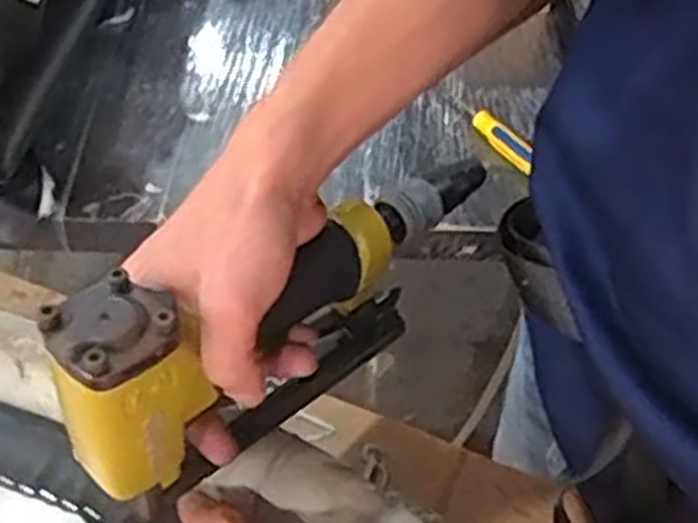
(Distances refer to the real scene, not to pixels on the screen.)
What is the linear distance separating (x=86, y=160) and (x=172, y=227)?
2.490 feet

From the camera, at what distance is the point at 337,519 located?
43.9cm

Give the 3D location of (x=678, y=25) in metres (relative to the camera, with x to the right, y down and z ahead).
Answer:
(0.098, -0.070, 0.274)

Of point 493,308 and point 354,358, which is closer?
point 354,358

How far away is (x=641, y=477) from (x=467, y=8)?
222 millimetres

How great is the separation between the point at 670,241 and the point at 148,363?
19.2cm

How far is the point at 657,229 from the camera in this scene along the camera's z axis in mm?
296

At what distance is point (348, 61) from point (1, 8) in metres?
0.585

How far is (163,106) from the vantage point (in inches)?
45.94

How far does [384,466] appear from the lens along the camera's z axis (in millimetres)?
529

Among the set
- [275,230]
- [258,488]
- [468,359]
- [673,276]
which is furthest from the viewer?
[468,359]

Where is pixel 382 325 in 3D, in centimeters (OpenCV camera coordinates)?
(1.8, 3.5, 49.9)

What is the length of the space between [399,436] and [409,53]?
243mm

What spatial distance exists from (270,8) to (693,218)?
43.97 inches

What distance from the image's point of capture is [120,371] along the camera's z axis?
338 mm

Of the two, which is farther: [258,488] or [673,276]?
[258,488]

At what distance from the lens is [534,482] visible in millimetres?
527

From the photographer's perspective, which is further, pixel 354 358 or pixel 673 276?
pixel 354 358

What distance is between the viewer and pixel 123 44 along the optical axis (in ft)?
4.084

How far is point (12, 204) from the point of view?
1.022 meters

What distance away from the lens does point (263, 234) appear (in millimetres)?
374

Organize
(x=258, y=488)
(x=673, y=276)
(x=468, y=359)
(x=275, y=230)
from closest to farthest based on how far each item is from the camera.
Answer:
(x=673, y=276) < (x=275, y=230) < (x=258, y=488) < (x=468, y=359)

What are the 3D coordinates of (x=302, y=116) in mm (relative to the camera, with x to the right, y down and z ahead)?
(-19, -60, 382)
